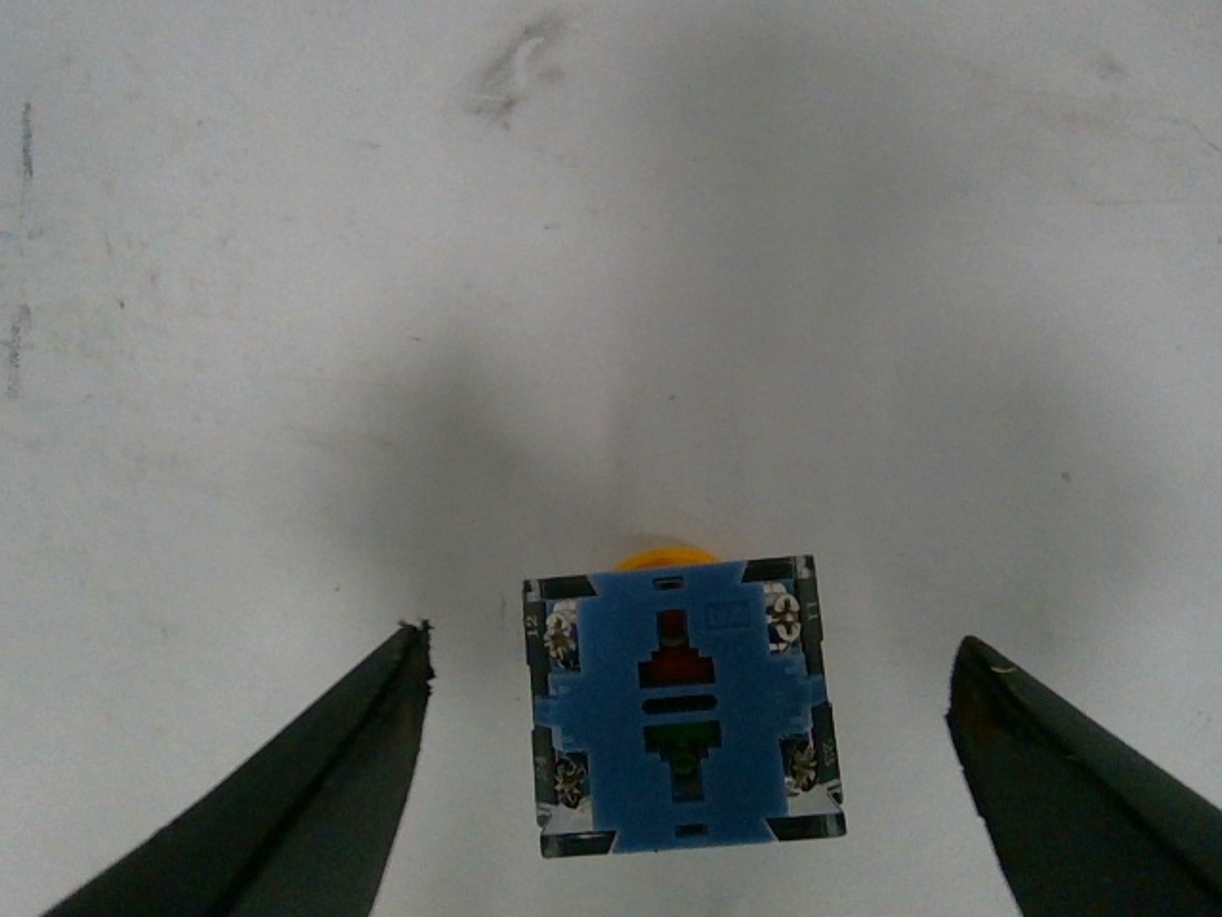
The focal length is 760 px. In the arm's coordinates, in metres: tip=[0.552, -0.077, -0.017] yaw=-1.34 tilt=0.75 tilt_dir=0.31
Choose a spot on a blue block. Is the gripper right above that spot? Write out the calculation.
Blue block: at (682, 726)
Spot straight below the gripper: (679, 628)
Gap right in the picture ≈ 0.001 m
Gap up in the picture ≈ -0.010 m
Picture right, in the arm's axes = (cos(yaw), sin(yaw)) = (cos(-1.34), sin(-1.34)) = (0.229, -0.973)
Picture up, in the arm's axes = (-sin(yaw), cos(yaw)) = (0.973, 0.229)
Move = gap right × picture right + gap up × picture up = 0.001 × (0.229, -0.973) + (-0.010) × (0.973, 0.229) = (-0.010, -0.003) m
Goal = tip + move = (0.552, -0.077) + (-0.010, -0.003) = (0.542, -0.080) m
Distance to move = √((-0.010)² + (-0.003)²) = 0.010 m
Lined up (within 0.02 m)? 0.010 < 0.02, so yes
